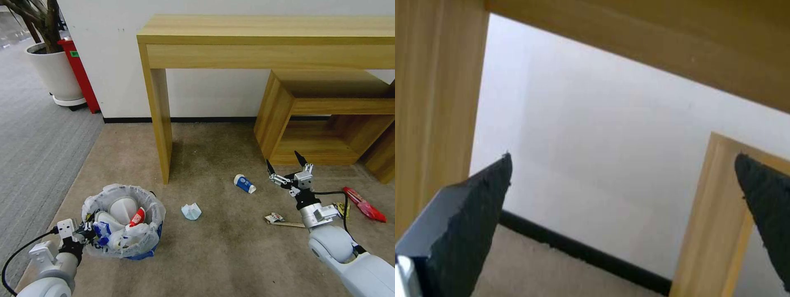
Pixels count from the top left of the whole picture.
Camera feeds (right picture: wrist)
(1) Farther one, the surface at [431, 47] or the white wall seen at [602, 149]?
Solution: The white wall seen at [602, 149]
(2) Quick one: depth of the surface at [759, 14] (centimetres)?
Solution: Approx. 57.9 centimetres
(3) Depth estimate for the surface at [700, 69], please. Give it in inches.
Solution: Approx. 24.3 inches
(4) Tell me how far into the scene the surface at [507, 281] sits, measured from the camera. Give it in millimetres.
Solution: Approx. 803 millimetres
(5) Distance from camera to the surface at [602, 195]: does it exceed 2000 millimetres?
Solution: No
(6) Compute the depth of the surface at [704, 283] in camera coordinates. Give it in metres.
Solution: Approx. 0.542 metres
